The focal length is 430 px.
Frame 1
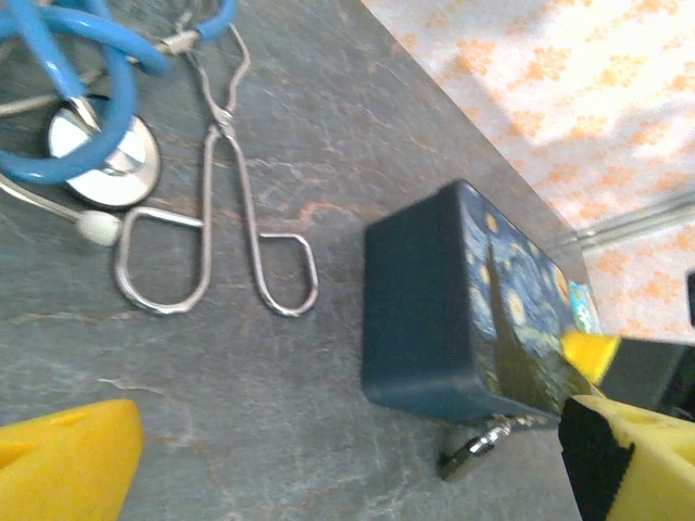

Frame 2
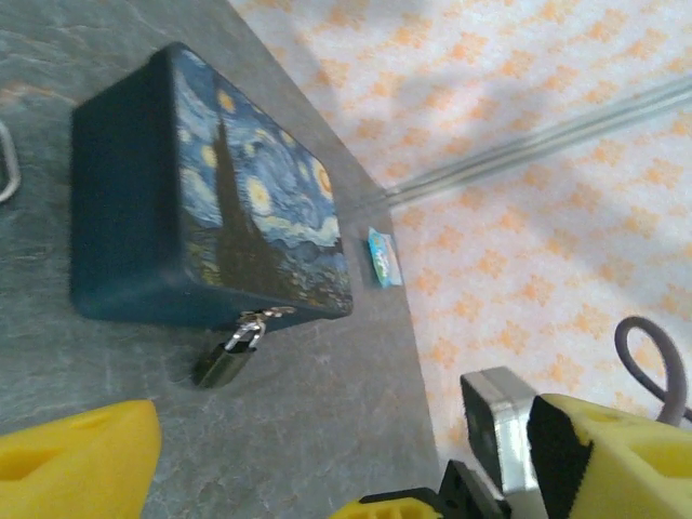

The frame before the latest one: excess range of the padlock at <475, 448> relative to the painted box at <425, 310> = 3.7 centimetres
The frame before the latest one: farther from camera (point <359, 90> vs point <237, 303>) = point <359, 90>
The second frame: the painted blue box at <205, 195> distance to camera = 19.5 centimetres
